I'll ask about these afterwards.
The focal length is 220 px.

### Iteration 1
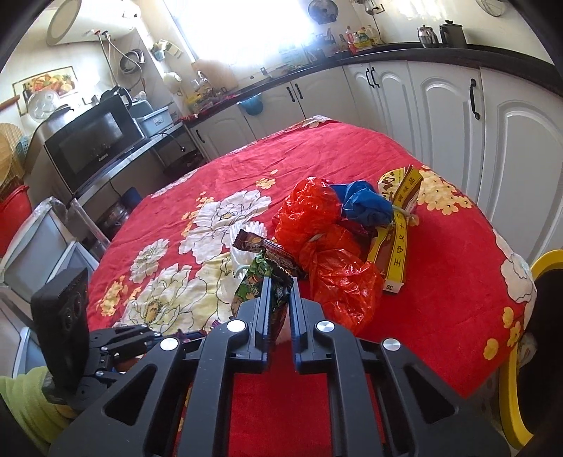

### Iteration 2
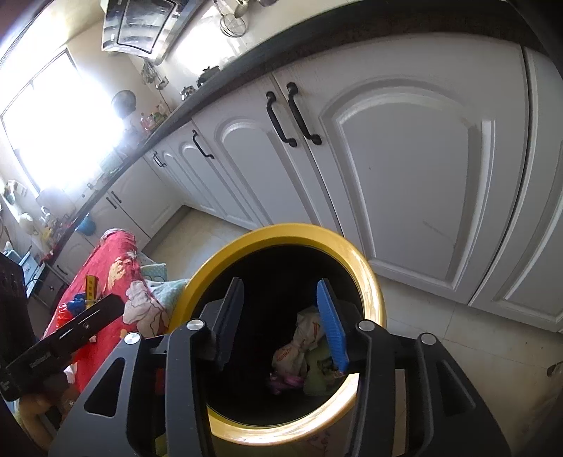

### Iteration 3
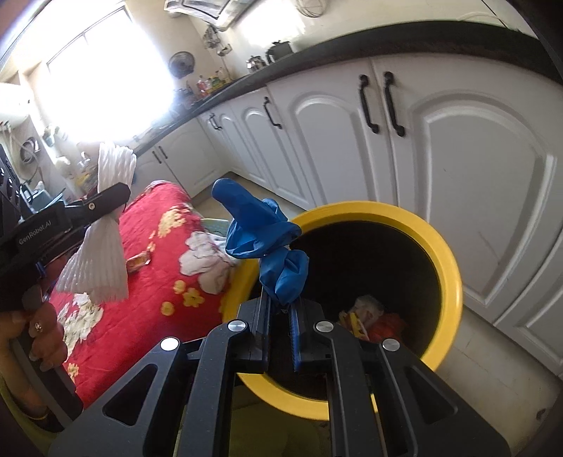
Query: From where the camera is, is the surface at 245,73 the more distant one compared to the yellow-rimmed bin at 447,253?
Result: yes
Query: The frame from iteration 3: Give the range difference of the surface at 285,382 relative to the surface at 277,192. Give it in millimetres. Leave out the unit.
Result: -1014
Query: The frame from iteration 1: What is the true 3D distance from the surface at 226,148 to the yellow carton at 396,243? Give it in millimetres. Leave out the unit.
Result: 1634
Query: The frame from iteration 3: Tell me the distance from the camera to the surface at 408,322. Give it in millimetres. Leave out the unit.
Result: 295
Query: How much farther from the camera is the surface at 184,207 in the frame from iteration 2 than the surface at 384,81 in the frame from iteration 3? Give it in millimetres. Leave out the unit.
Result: 1498
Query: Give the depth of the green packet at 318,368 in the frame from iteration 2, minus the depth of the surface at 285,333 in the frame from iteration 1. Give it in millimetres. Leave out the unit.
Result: 169
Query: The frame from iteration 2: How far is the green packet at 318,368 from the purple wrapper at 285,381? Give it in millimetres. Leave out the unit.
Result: 66
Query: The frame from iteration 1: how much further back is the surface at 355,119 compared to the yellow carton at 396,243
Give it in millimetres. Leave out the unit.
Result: 1282
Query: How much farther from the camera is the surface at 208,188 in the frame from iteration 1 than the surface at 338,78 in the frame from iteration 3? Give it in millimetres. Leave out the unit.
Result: 135
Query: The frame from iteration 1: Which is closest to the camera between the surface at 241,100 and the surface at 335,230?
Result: surface at 335,230
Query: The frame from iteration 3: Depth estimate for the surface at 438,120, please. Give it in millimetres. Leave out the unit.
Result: 245
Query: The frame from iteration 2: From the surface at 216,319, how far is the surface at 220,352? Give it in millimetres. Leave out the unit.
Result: 18
